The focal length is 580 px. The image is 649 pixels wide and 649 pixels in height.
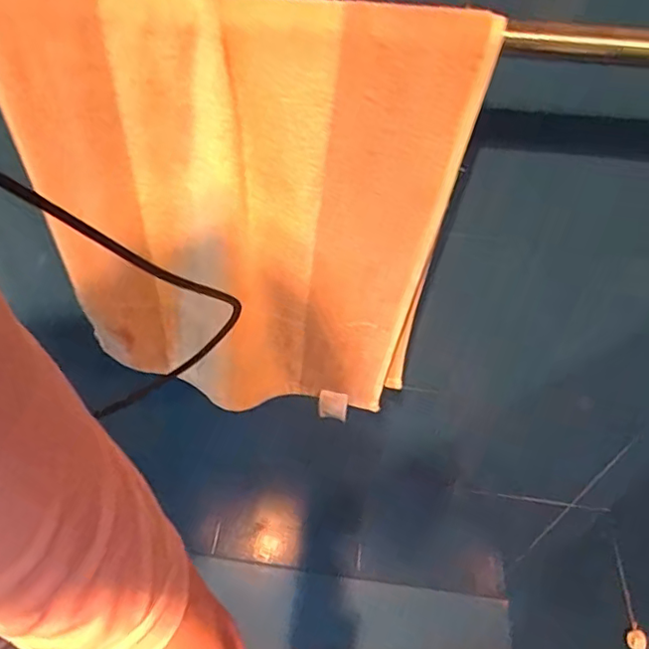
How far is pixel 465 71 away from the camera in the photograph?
13.98 inches

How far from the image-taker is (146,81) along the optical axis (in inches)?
15.15

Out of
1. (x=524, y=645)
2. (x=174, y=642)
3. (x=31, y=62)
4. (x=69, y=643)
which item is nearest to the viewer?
(x=69, y=643)

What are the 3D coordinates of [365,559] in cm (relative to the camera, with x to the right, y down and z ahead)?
(8.3, 48.4, 117.6)

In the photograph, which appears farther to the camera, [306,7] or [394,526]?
[394,526]

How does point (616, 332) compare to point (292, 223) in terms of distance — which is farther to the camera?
point (616, 332)

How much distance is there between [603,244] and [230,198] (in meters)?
0.40

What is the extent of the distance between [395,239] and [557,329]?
14.98 inches

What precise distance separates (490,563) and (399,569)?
0.623ft

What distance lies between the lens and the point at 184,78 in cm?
38.3

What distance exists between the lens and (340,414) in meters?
0.63

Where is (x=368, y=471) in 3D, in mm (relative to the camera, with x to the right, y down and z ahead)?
(79, 269, 1049)

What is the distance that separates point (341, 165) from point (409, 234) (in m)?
0.08

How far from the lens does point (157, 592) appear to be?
0.26 metres

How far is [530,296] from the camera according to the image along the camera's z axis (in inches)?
28.77

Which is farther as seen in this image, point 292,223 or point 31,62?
point 292,223

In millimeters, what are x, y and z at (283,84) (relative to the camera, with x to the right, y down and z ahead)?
(-27, -154, 379)

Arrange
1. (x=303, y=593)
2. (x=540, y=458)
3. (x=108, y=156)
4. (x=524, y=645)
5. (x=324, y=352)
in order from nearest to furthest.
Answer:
1. (x=108, y=156)
2. (x=324, y=352)
3. (x=540, y=458)
4. (x=524, y=645)
5. (x=303, y=593)

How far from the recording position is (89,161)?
43.3cm

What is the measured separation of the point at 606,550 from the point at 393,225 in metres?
0.81

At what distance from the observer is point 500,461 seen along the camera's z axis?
925mm

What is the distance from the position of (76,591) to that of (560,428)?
0.77 m

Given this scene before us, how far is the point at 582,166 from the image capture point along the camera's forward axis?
49.9 cm
